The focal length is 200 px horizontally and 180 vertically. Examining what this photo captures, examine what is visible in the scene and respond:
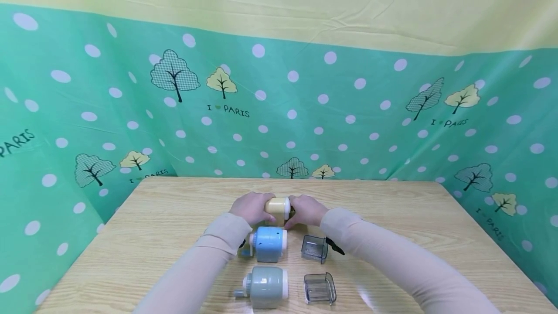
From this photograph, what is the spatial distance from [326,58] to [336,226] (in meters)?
0.39

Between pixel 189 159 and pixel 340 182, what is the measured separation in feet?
1.62

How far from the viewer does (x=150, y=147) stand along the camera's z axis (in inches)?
24.99

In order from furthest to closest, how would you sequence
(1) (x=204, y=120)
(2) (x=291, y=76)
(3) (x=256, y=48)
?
(1) (x=204, y=120), (2) (x=291, y=76), (3) (x=256, y=48)

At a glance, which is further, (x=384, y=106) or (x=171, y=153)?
(x=171, y=153)

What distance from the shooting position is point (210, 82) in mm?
488

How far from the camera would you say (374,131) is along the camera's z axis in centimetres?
56.2

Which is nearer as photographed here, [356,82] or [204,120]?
[356,82]

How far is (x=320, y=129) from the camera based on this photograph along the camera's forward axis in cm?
56.1

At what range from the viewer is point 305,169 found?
655 mm

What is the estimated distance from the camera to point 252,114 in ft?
1.72

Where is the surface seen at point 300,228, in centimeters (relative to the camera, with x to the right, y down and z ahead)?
(4.9, 20.7, 53.2)

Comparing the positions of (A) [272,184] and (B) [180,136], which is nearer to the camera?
(B) [180,136]

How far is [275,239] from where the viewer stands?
0.42 m

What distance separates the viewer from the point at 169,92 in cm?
49.2

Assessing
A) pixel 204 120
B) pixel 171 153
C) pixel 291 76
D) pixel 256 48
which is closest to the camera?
pixel 256 48

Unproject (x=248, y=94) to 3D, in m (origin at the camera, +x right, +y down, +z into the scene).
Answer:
(-0.083, -0.169, 0.493)

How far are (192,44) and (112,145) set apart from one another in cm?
38.7

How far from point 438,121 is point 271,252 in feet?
1.88

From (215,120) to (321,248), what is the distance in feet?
1.49

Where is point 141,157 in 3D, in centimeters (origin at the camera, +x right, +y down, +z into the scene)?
(-43.7, 0.2, 62.8)

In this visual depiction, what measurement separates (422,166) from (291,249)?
0.51m

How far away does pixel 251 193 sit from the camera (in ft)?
1.55
